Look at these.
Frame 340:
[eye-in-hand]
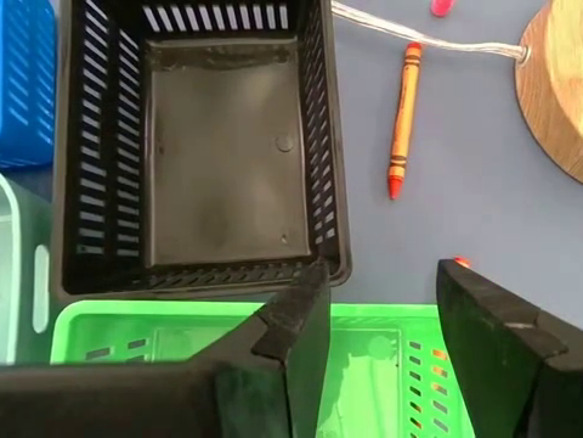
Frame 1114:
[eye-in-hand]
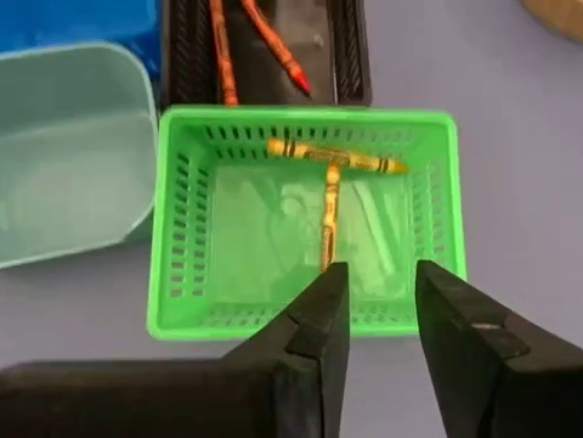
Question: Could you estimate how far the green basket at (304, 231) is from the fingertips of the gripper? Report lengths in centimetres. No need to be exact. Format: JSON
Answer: {"value_cm": 15}

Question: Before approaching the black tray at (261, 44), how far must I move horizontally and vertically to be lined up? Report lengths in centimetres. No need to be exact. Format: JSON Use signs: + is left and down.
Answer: {"left_cm": 7, "down_cm": -7}

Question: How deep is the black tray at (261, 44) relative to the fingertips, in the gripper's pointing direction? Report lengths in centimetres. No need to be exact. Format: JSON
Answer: {"value_cm": 20}

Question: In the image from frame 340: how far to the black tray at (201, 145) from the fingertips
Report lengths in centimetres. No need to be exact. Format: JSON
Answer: {"value_cm": 15}

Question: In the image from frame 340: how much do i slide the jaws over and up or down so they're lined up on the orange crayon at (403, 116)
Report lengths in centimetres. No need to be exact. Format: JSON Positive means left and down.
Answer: {"left_cm": -2, "down_cm": -3}

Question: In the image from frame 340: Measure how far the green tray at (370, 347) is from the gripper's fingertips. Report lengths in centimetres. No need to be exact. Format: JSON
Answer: {"value_cm": 10}

